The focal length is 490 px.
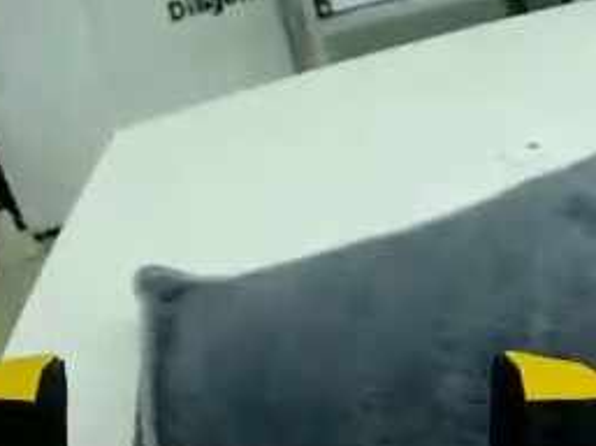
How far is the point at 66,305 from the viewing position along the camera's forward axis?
0.368 metres

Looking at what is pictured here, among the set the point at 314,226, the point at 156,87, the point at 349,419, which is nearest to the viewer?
the point at 349,419

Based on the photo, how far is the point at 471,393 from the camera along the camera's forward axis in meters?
0.209

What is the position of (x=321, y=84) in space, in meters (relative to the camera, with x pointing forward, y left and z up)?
(0.809, -0.040, 0.232)

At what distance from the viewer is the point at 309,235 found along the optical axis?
386mm

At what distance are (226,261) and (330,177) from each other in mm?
145

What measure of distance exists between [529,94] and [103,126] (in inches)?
85.32

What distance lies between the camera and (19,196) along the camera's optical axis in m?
2.262

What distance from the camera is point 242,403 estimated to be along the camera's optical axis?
0.780 ft

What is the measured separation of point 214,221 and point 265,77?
2.228 m

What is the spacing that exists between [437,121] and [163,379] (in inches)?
16.08

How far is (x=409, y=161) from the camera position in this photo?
46.1 centimetres

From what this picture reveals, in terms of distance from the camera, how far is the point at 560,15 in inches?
35.60

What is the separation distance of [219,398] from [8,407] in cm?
16.5

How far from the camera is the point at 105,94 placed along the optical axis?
2214 millimetres

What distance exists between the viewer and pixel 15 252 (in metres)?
2.215

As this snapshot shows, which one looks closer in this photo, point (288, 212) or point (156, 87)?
point (288, 212)

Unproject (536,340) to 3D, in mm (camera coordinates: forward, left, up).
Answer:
(221, -118, -62)

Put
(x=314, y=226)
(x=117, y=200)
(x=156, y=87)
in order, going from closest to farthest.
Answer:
(x=314, y=226) < (x=117, y=200) < (x=156, y=87)

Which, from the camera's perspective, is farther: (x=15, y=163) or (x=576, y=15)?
(x=15, y=163)

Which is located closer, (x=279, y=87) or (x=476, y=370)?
(x=476, y=370)

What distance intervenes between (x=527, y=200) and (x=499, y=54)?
508mm

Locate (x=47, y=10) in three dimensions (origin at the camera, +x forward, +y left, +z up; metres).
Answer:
(1.963, 1.196, 0.975)
